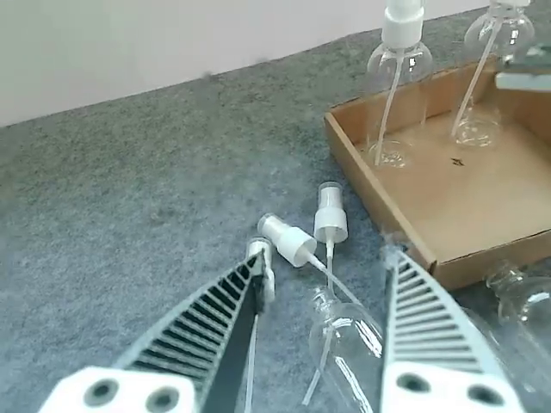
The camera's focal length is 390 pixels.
Q1. farther from camera: the surface at (390, 236) than the surface at (191, 97)?
[A] Yes
[B] No
A1. [B]

Q2. What's the 3D distance the surface at (76, 18) to the uncapped bottle at (348, 340)?
[A] 1.7 inches
[B] 15.6 inches
[C] 7.4 inches
[D] 3.5 inches
A2. [B]

Q3. If you measured from the camera, would the uncapped bottle at (348, 340) or the surface at (286, 274) be closer?
[A] the surface at (286, 274)
[B] the uncapped bottle at (348, 340)
A3. [B]

Q4. Is distance camera to the surface at (277, 342) smaller than 20 inches?
[A] No
[B] Yes
A4. [B]

Q5. How far off is the surface at (76, 18) from whoever took this picture?
[A] 10.7 inches
[B] 15.4 inches
A5. [B]

Q6. If I'm looking through this camera, how far away is the surface at (177, 58)?
[A] 17.0 inches
[B] 30.0 inches
A6. [A]

Q7. Quick check: how far is the surface at (286, 274) from the surface at (298, 391)?
[A] 4.3 inches
[B] 6.4 inches
[C] 2.9 inches
A7. [C]

Q8. Measure how far the surface at (390, 236) and the surface at (191, 97) are from each other.
[A] 42.6 inches
[B] 11.0 inches
[C] 21.7 inches
[D] 83.8 inches
A8. [B]

